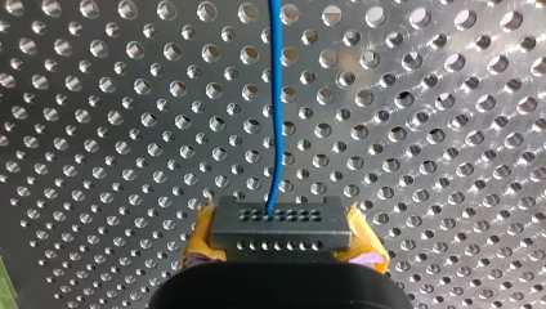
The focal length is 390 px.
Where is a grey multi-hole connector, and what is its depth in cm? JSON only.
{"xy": [300, 234], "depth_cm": 11.1}
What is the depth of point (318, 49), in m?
0.192
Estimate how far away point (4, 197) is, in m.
0.272
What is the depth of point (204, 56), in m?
0.201
